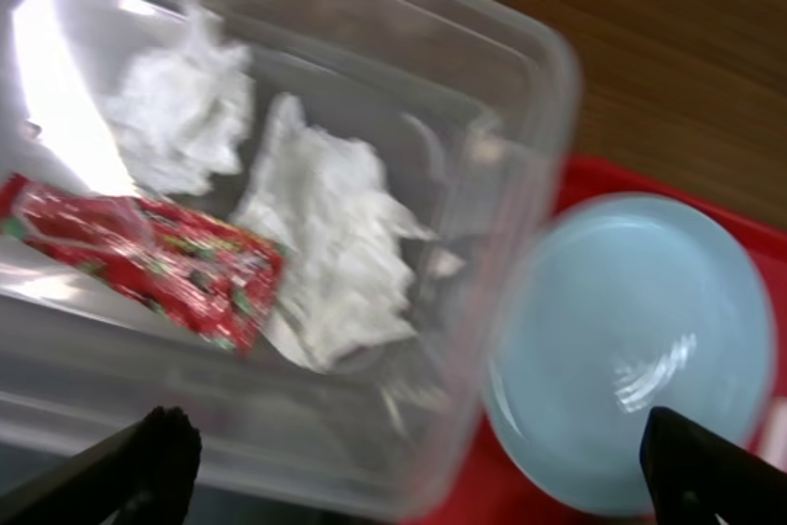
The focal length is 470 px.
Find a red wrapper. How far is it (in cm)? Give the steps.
Pixel: (194, 267)
Opposite edges: (12, 177), (270, 306)
Apparent size = √((270 − 12)² + (306 − 177)²) = 288 px
Physical size ≈ 13.4 cm
Depth = focal length × physical size / apparent size = 470 × 13.4 / 288 = 21.9 cm
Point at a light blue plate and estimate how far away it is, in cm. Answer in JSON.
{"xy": [641, 330], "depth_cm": 29.1}
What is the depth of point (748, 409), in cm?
28.7
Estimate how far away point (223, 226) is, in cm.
22.3
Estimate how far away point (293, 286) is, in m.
0.235
